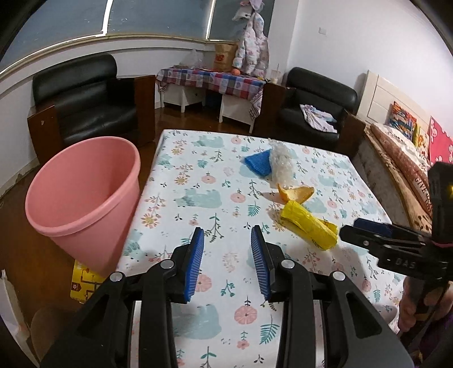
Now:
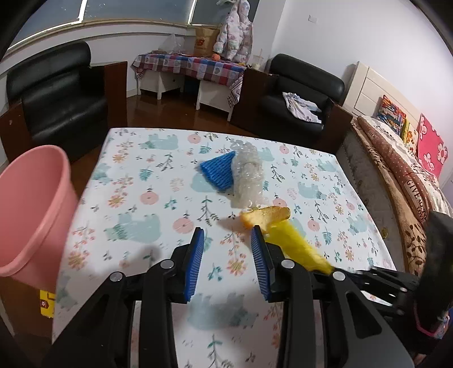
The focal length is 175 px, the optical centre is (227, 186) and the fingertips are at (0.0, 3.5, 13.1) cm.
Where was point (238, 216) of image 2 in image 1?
[277, 192]
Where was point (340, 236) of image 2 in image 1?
[353, 214]
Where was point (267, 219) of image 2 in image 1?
[297, 196]
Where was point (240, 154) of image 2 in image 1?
[275, 149]
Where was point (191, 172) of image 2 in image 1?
[237, 164]
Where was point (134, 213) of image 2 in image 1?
[198, 189]
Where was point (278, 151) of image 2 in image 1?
[301, 151]
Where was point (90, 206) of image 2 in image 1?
[159, 183]
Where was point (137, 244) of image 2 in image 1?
[204, 209]
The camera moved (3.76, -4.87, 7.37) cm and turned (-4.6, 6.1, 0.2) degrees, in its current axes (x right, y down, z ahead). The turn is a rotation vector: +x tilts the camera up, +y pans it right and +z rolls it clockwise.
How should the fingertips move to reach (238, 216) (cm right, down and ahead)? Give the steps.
Same point in image 1: (277, 192)
Lens distortion: small
With the camera's turn undone = (277, 192) rotated by (4.6, -6.1, -0.2) degrees = (257, 178)
Disparity in y = 178 - 216 = -38 px
Pixels from centre = 178 - 186 = -8 px
Depth = (focal length * move down - pixels from centre * move ahead) / disparity = (175 * (-4.87) - (-8) * 7.37) / (-38) = (-852.25 - (-58.96)) / (-38) = -793.29 / (-38) = 20.9 cm
Right of the camera = (x - centre x) * depth / focal length = (238 - 227) * 20.9 / 175 = 1.3 cm
Down from the camera = (y - centre y) * depth / focal length = (216 - 186) * 20.9 / 175 = 3.6 cm
Offset = (right, down, depth) - fingertips = (1.3, 3.6, 20.9) - (0.0, 3.5, 13.1) = (1.3, 0.1, 7.8) cm
Between the fingers? no
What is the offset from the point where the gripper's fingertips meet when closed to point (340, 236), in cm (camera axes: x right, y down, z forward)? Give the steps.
Same point in image 1: (353, 214)
Lens distortion: too large to triangulate
Depth by eye: about 22.5 cm
Right of the camera: about 17.9 cm
Down from the camera: about 7.8 cm
Offset = (right, down, depth) - fingertips = (17.9, 7.8, 22.5) - (0.0, 3.5, 13.1) = (17.9, 4.3, 9.4) cm
Between the fingers? no
